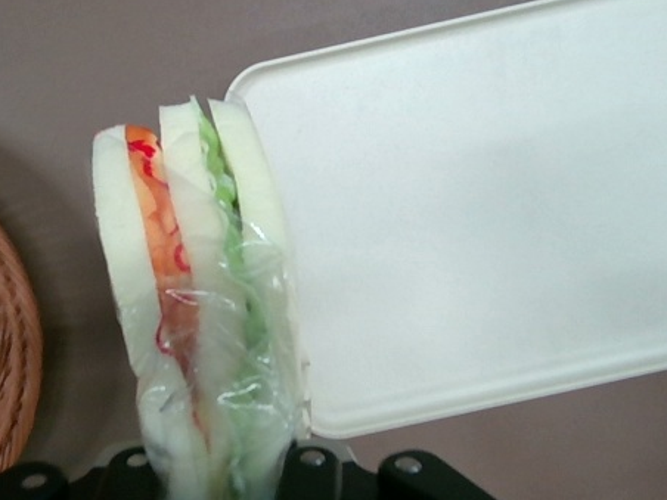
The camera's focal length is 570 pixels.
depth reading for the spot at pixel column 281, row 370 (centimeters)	13.9
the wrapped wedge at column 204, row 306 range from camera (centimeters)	13.7
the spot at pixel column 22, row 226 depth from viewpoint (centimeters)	38.4
